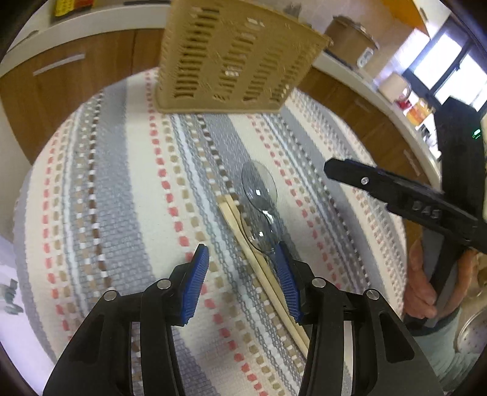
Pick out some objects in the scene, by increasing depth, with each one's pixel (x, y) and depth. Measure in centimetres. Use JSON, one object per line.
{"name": "clear plastic spoon", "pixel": [264, 235], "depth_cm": 16.3}
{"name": "clear plastic spoon", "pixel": [259, 186], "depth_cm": 18.5}

